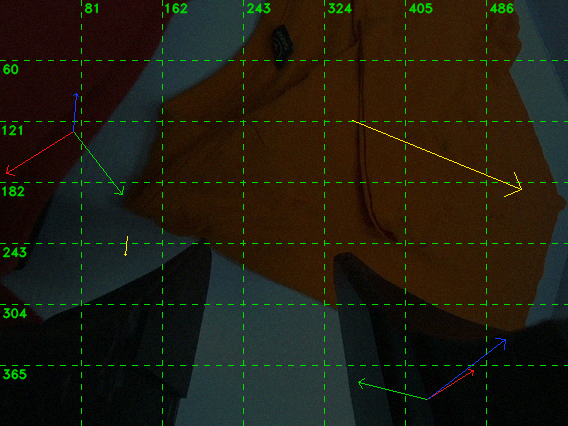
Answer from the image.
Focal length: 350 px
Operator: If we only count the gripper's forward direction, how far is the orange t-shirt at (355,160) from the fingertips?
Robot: 4.3 inches
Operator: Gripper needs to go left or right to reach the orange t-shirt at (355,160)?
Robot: Right
